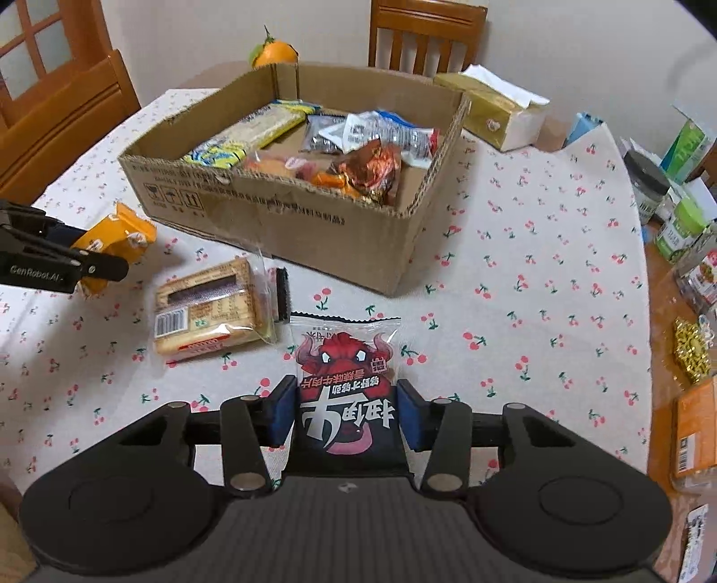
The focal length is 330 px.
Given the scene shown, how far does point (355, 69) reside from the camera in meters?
0.318

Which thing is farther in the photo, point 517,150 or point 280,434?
point 517,150

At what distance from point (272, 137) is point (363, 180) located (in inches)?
5.39

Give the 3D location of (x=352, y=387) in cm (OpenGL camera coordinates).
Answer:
(0.2, -3.2, -13.3)

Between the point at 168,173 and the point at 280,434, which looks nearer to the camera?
the point at 280,434

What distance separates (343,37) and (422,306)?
1253mm

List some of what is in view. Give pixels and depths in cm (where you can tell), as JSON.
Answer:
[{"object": "clear-wrapped biscuit pack", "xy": [208, 309]}, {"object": "tissue box", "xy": [498, 114], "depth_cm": 31.8}]

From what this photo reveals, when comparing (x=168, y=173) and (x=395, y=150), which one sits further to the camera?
(x=395, y=150)

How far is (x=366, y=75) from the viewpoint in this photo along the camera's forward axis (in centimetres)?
32.0

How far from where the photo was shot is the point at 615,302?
0.234 m

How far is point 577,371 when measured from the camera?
20.2 cm

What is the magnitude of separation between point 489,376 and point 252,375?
0.505ft

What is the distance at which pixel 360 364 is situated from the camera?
5.48 inches

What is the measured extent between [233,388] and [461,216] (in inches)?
9.23

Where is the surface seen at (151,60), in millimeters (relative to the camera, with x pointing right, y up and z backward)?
(-1091, 1378, -1233)

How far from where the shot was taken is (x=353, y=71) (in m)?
0.320

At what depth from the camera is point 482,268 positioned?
0.249 meters

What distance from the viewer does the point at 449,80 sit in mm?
348
